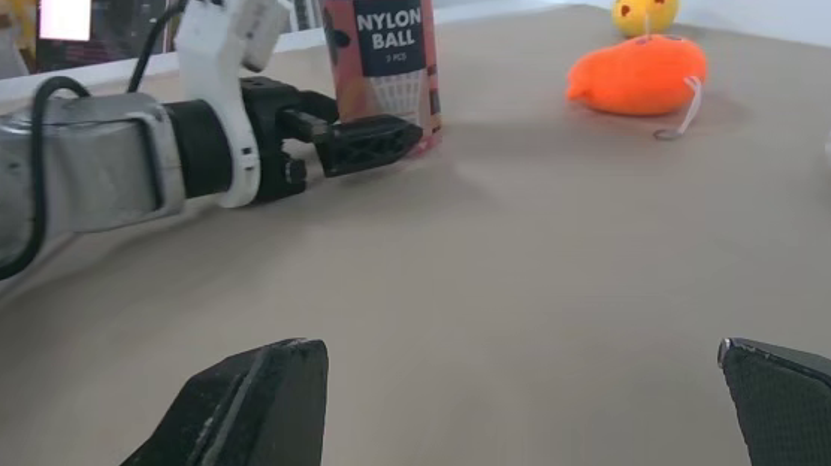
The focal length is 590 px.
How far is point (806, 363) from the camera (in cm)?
8.1
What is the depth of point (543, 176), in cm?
34.8
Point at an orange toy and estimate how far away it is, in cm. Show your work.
Position in the image: (650, 75)
Opposite edges: (583, 57), (700, 91)
Size in the image = √((700 - 583)² + (91 - 57)²) = 122 px
Actual size ≈ 9.0 cm
Depth = focal length · actual size / size in the image = 590 · 9.0 / 122 = 43.5 cm
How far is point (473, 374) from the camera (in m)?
0.210
